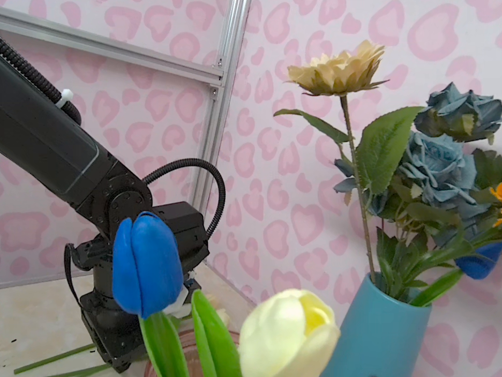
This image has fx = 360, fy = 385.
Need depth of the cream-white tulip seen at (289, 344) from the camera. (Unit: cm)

11.0 cm or so.

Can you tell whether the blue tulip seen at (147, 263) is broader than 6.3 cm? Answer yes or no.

no

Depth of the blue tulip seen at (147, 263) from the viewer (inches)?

6.1 in from the camera.

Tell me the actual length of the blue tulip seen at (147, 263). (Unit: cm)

4.4 cm.

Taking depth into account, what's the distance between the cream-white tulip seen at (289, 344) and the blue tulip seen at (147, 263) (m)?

roughly 0.071 m

